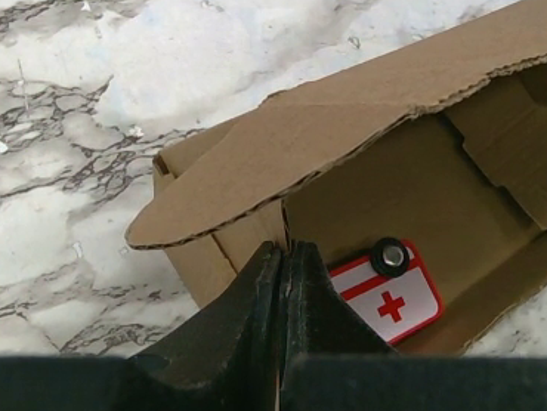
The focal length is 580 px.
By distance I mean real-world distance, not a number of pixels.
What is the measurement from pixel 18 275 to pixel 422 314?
15.4 centimetres

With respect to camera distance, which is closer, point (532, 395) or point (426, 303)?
point (532, 395)

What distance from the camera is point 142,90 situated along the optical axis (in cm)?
27.0

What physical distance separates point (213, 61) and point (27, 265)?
0.422 feet

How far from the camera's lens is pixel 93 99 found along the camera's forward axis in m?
0.26

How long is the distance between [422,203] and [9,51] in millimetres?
200

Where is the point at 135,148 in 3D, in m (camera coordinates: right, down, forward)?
(-0.060, -0.025, 0.255)

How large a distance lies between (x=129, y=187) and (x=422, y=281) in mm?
127

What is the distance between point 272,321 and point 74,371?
65 mm

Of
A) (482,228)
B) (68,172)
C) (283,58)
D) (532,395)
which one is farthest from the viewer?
(283,58)

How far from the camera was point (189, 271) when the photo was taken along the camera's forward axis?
0.694 ft

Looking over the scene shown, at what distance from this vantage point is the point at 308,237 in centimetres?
24.9

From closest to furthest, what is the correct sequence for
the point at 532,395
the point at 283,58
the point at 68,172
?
the point at 532,395 → the point at 68,172 → the point at 283,58

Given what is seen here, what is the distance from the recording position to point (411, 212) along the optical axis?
0.873 feet

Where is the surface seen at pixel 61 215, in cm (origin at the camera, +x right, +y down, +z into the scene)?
(-8.3, 0.4, 23.5)

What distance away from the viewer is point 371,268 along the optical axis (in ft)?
0.75

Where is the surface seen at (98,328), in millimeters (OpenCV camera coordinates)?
(-64, 45, 219)

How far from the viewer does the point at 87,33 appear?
0.28 m

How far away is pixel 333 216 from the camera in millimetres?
256

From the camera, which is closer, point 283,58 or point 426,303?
point 426,303

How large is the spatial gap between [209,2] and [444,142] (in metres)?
0.14

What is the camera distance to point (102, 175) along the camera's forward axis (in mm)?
246

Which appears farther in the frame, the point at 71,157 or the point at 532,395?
the point at 71,157
